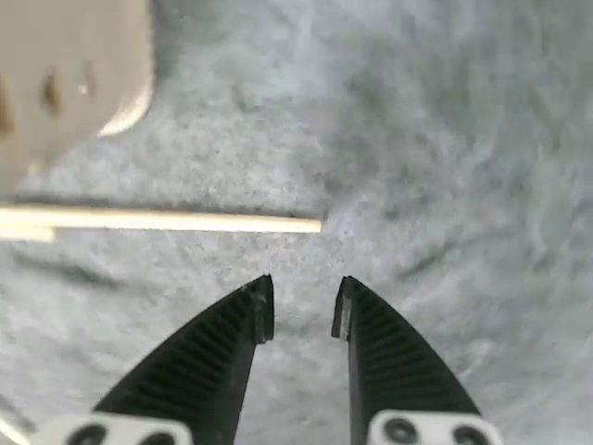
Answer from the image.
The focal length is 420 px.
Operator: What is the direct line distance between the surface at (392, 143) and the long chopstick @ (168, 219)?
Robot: 8.1 cm
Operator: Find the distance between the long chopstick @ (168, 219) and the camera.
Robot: 14.5 cm
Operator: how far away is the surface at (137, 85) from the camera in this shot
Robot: 12.7 cm
